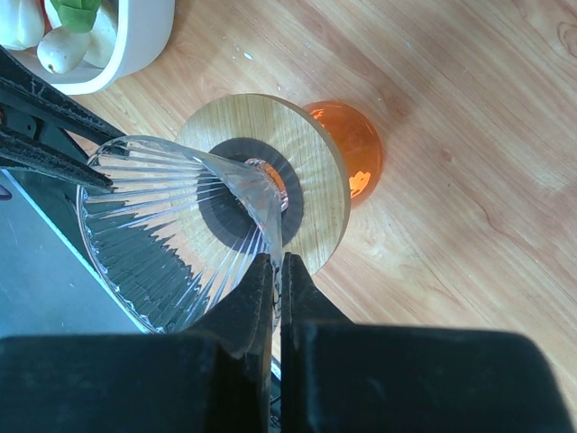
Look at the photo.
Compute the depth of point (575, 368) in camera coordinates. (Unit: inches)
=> Depth: 11.5 in.
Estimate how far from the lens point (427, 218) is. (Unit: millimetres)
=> 301 mm, roughly.
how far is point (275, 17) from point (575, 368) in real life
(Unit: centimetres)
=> Around 34.9 cm.
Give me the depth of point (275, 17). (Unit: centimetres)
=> Its depth is about 30.1 cm.
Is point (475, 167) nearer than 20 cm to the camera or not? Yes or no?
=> No.
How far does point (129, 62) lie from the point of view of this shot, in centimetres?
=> About 29.5 cm.
